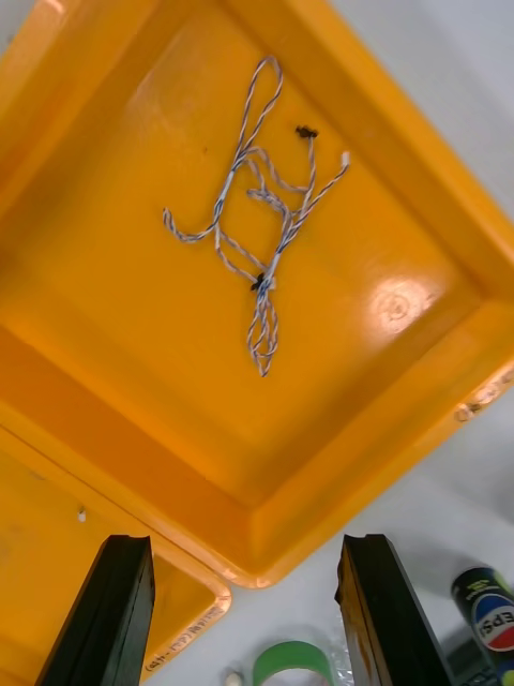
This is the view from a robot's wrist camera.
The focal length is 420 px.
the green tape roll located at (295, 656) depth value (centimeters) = 41.7
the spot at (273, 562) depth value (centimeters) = 31.4
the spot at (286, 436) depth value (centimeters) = 35.5
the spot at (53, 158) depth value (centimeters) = 28.1
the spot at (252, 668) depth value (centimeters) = 43.8
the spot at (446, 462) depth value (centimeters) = 36.8
